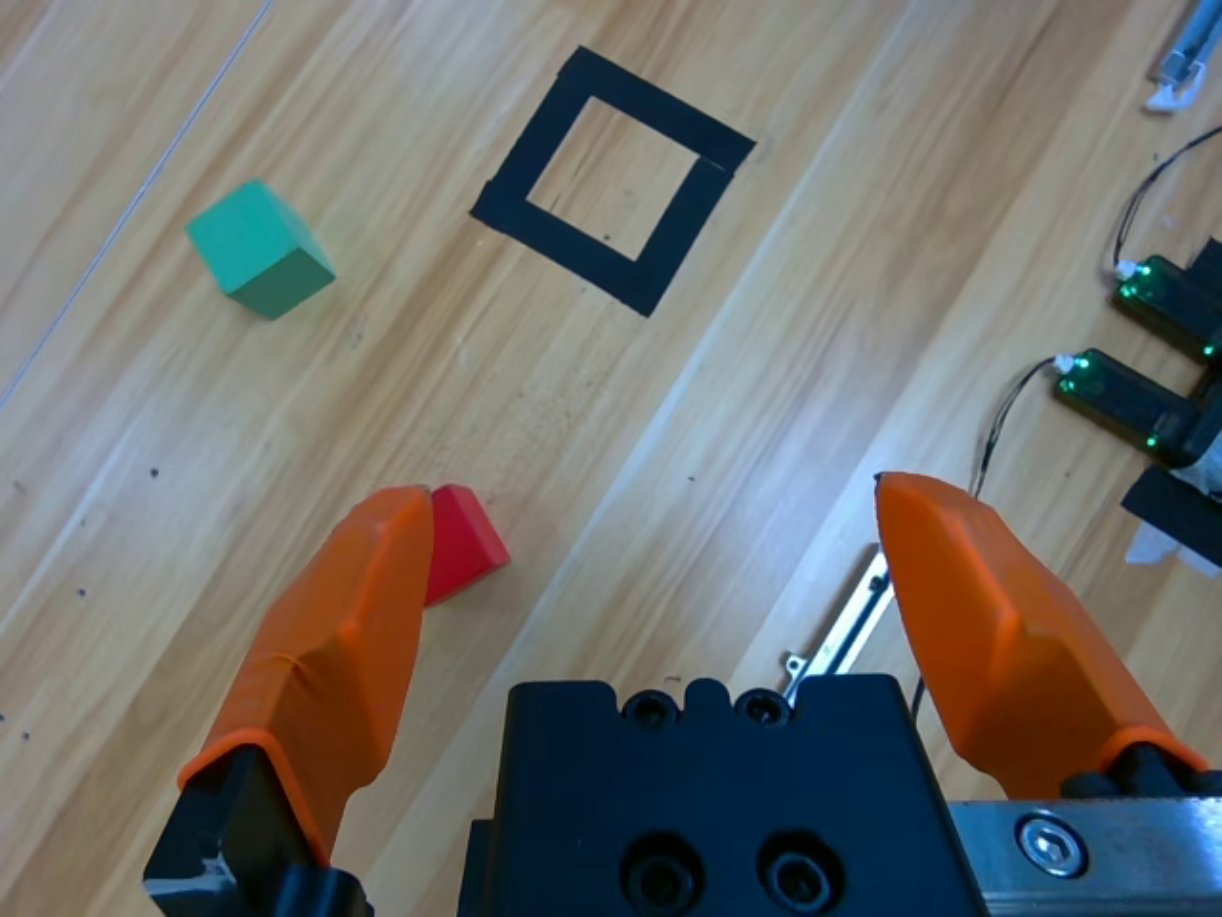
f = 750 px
**Question:** which way does the black tape rectangle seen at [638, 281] need to move to get to the teal-green cube seen at [264, 258]? left or right?
**Answer:** left

**Question:** If the gripper fingers can only open to 0.2 m, is the black tape rectangle narrow enough to fit between them? True or false?
**Answer:** true

